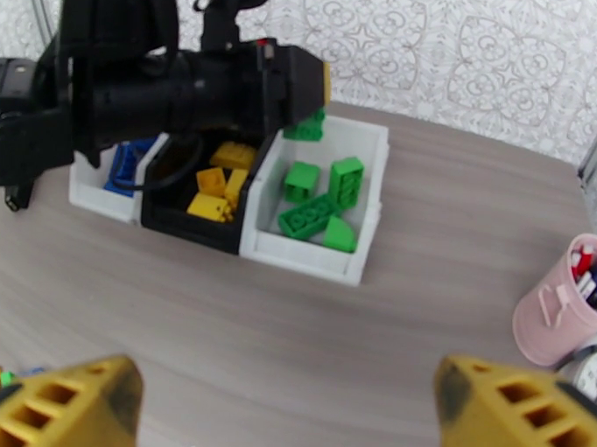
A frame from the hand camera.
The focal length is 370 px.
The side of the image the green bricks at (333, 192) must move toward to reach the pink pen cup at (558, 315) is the right.
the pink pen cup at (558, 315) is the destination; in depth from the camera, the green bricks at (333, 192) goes closer
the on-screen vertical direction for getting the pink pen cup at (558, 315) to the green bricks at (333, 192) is up
